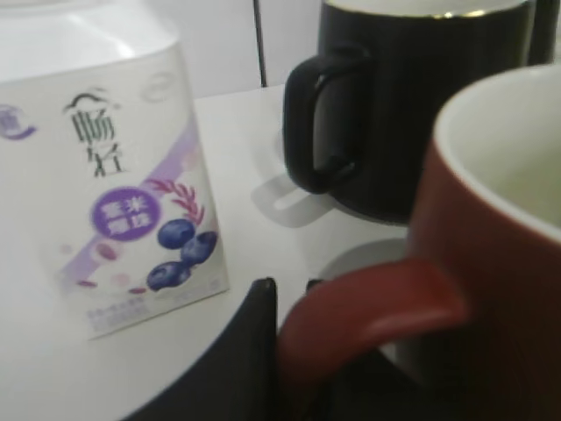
Along the viewing axis, the surface at (x=498, y=26) lies beyond the surface at (x=76, y=118) by 3.6 cm.
In this image, the depth of the surface at (x=380, y=299) is roughly 7.2 cm.
Measured from the camera, the surface at (x=110, y=140) is 11.4 cm away.
In this image, the depth of the surface at (x=112, y=388) is roughly 13.6 cm.
Looking through the camera, the surface at (x=74, y=171) is about 11.5 cm away.
A string stretched from the surface at (x=76, y=118) to the surface at (x=74, y=171) would measure 1.5 cm.
The range from the camera to the surface at (x=35, y=146) is 10.9 cm.
